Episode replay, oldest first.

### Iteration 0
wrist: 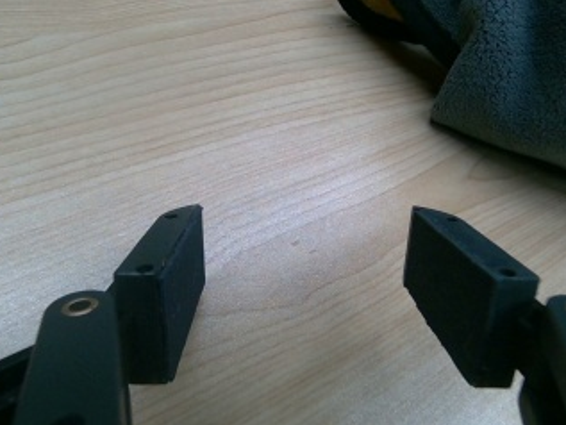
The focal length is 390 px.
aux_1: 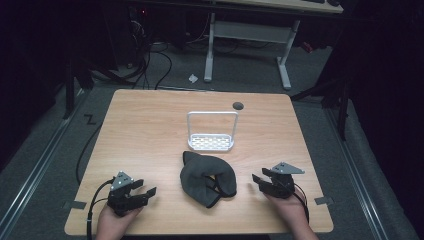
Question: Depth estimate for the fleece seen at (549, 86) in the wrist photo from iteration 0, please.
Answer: 15.6 centimetres, roughly.

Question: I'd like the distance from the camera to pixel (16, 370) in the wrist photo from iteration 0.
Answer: 5.8 centimetres, roughly.


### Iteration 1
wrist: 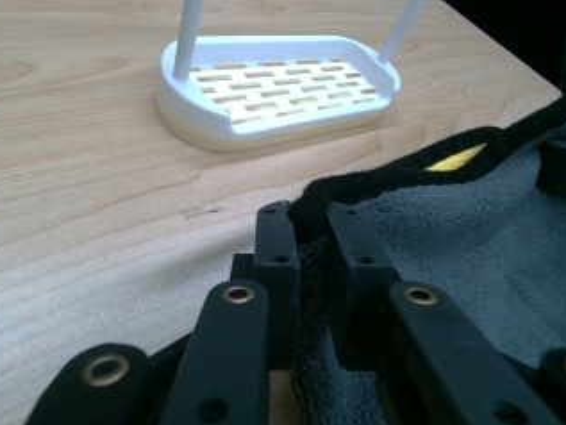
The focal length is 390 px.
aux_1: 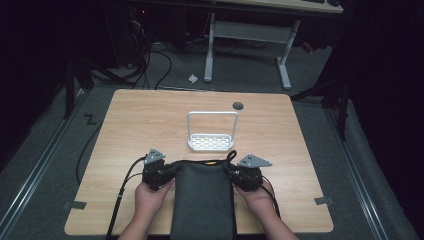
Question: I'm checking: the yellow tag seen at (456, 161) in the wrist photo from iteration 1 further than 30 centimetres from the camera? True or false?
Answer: false

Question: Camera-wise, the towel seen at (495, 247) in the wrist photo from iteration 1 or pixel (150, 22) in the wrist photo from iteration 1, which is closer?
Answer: The towel seen at (495, 247) in the wrist photo from iteration 1, I think.


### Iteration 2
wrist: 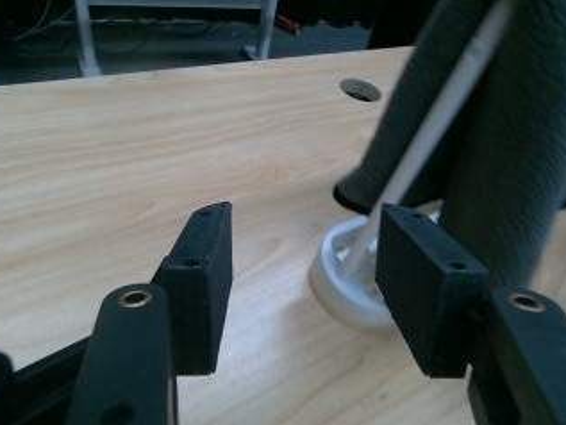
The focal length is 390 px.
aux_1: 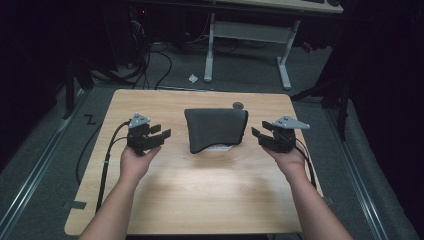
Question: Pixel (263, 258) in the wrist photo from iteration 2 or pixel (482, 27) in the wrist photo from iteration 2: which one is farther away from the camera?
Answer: Pixel (263, 258) in the wrist photo from iteration 2 is farther.

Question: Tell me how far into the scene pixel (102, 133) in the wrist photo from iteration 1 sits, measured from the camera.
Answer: Somewhere near 18.3 centimetres.

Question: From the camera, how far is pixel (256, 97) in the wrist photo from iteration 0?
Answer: The depth is 16.7 centimetres.

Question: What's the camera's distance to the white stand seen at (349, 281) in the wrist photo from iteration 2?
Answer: Roughly 22.6 centimetres.

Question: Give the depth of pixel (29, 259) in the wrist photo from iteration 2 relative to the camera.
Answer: Pixel (29, 259) in the wrist photo from iteration 2 sits about 22.1 centimetres away.

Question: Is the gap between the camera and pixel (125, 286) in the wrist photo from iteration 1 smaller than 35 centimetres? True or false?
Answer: true

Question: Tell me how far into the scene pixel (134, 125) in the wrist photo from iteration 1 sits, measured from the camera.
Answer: It's roughly 19.3 centimetres from the lens.

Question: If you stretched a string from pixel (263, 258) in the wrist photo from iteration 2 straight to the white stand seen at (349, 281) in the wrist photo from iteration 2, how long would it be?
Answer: Just about 6.1 centimetres.

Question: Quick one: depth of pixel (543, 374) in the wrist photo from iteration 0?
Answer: 6.3 centimetres.

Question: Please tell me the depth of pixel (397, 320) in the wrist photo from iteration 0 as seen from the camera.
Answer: Depth: 12.6 centimetres.

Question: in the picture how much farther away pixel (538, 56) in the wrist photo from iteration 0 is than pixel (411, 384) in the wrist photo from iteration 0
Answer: Looks like 4.1 centimetres.

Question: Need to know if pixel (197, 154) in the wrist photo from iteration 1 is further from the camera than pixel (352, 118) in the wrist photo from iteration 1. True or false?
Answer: false

